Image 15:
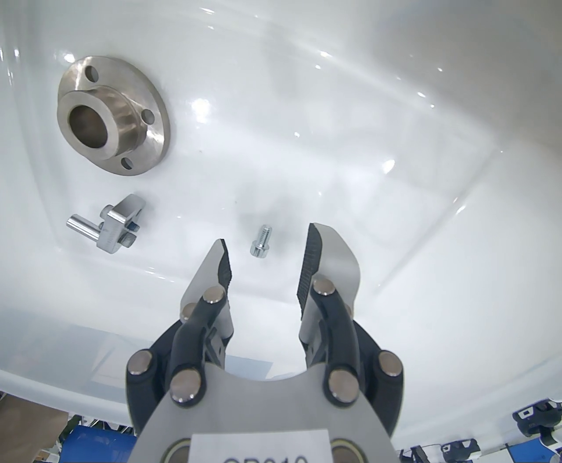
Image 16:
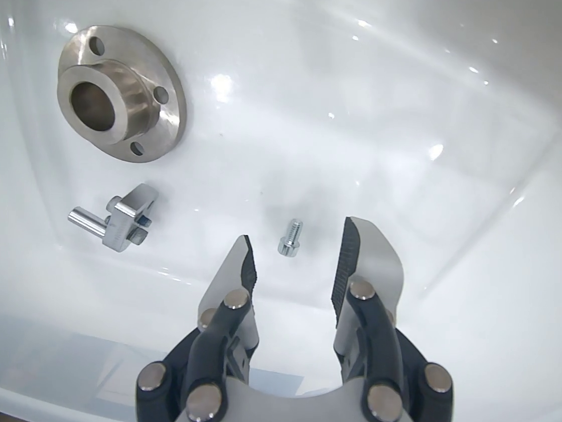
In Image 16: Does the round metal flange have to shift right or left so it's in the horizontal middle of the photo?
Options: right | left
right

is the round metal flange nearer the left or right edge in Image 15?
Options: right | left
left

